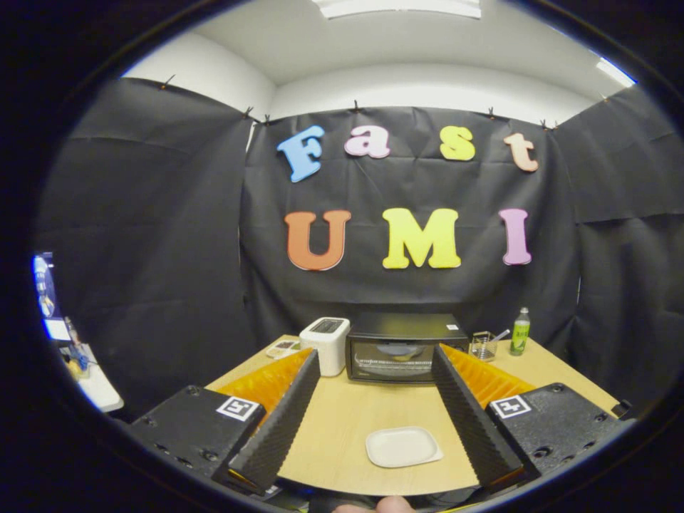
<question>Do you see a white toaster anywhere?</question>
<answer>yes</answer>
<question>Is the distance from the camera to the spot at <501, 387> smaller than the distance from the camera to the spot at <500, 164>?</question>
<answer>yes</answer>
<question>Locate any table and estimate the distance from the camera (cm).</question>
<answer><342, 420>, 41.1 centimetres</answer>
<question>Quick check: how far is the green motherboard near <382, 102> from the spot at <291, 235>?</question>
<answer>no green motherboard in this image</answer>
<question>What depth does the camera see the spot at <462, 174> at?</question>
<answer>99.7 centimetres</answer>
